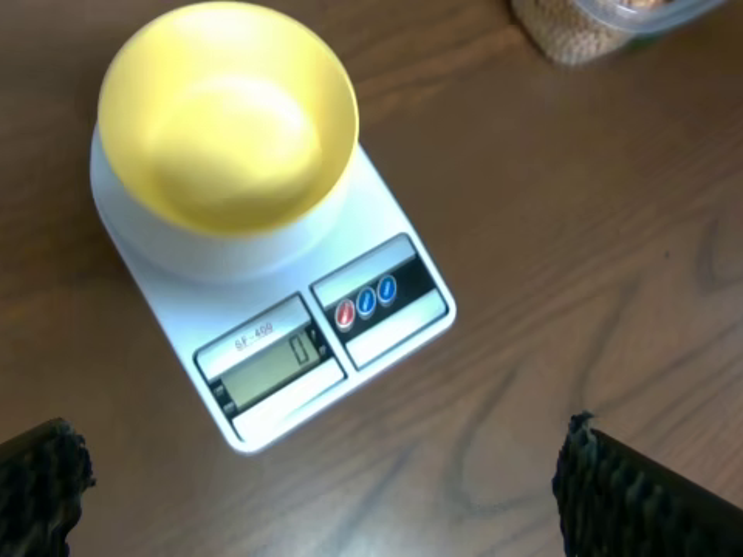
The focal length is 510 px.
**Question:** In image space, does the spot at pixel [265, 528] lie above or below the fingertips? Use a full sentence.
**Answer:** The spot at pixel [265, 528] appears below the fingertips in the picture.

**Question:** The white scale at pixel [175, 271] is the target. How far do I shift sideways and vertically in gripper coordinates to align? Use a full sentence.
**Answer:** Aligning the claw with the white scale at pixel [175, 271] in the end effector's frame takes 3.1 inches to the left and 1.5 inches down.

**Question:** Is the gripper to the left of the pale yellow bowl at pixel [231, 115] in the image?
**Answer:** Nope

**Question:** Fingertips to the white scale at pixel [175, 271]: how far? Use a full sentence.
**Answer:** The gap between the jaw tips and the white scale at pixel [175, 271] is about 7.3 inches.

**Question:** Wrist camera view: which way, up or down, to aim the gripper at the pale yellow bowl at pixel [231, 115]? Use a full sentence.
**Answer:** Seen from the hand camera, aiming at the pale yellow bowl at pixel [231, 115] calls for a shift up.

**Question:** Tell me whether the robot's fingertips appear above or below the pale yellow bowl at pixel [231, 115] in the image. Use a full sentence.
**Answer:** The robot's fingertips appear below the pale yellow bowl at pixel [231, 115] in the image.

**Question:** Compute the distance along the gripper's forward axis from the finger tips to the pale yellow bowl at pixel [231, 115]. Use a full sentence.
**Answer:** Ignoring sideways offset, the pale yellow bowl at pixel [231, 115] is ahead of the fingertips along the gripper's axis by 8.5 inches.

